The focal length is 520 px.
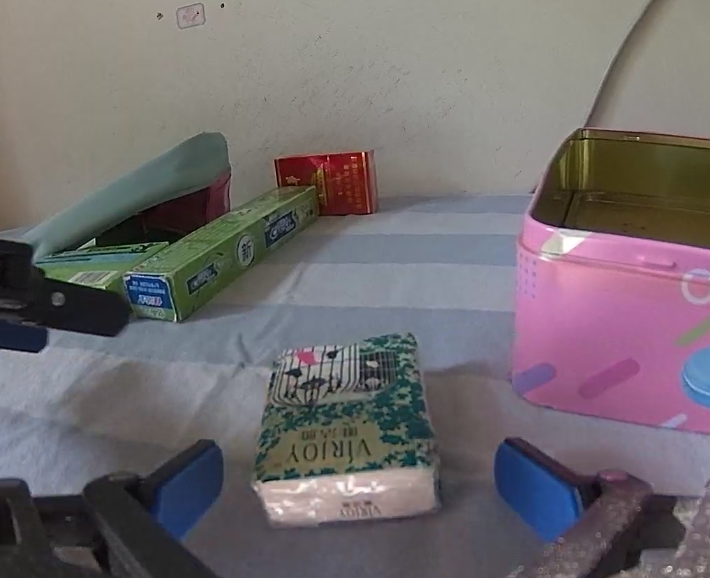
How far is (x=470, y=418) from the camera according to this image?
0.629ft

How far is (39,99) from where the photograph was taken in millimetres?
539

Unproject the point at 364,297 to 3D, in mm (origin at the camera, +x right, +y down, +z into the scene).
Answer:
(6, 5, 297)

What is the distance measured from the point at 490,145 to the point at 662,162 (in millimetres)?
155

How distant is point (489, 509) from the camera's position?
0.498 feet

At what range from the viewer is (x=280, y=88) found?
472 mm

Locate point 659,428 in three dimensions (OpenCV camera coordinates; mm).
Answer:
(112, 49, 164)

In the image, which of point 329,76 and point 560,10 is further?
point 329,76

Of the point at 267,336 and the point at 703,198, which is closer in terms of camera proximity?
the point at 267,336

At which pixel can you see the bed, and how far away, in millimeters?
(423,279), 308 millimeters

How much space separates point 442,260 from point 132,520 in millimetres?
278

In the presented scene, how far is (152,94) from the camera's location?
1.648 feet

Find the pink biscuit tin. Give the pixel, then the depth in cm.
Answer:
[702, 349], 13.9 cm

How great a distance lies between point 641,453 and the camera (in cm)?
15.7

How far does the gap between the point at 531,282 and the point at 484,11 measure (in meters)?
0.338

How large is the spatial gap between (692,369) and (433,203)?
318mm

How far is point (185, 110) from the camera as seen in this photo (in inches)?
19.77

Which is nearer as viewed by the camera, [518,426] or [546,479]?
[546,479]

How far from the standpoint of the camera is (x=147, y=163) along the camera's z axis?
358mm

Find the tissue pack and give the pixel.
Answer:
(348, 430)
